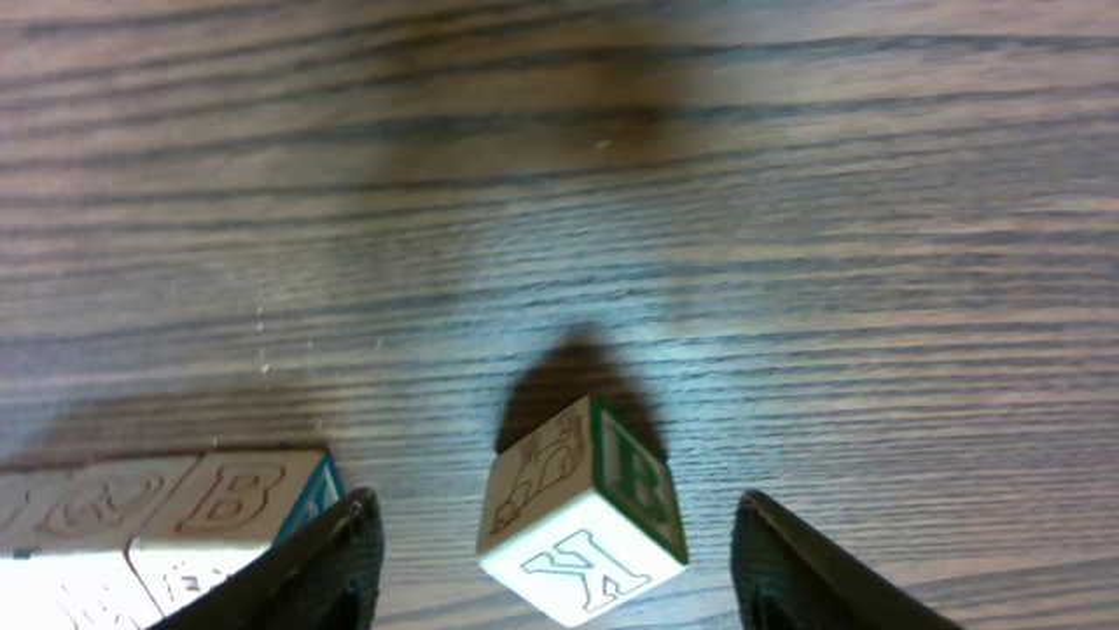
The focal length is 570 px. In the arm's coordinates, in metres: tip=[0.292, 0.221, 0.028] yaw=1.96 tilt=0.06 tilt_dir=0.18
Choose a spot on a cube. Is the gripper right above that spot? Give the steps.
Cube: pixel (581, 532)
Spot straight below the gripper: (554, 463)
Offset right in the picture ~ 0.005 m
Offset up in the picture ~ -0.010 m
Picture right, in the arm's axes = (cos(yaw), sin(yaw)) = (cos(1.96), sin(1.96)) = (-0.379, 0.925)
Picture up, in the arm's axes = (-sin(yaw), cos(yaw)) = (-0.925, -0.379)
Move = offset right * picture right + offset up * picture up = 0.005 * (-0.379, 0.925) + (-0.010) * (-0.925, -0.379) = (0.007, 0.008) m
New position = tip + move = (0.292, 0.221) + (0.007, 0.008) = (0.299, 0.229) m
Length of the move = sqrt(0.007**2 + 0.008**2) = 0.011 m
Lined up (within 0.02 m)? 0.011 < 0.02, so yes
